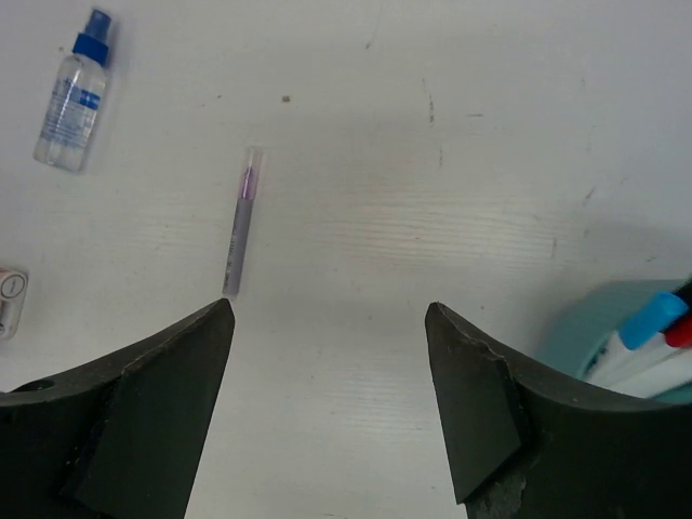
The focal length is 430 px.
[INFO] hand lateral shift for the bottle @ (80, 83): 8.2 inches left
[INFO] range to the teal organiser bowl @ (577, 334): 9.3 inches
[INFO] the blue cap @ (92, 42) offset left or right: 7.7 inches left
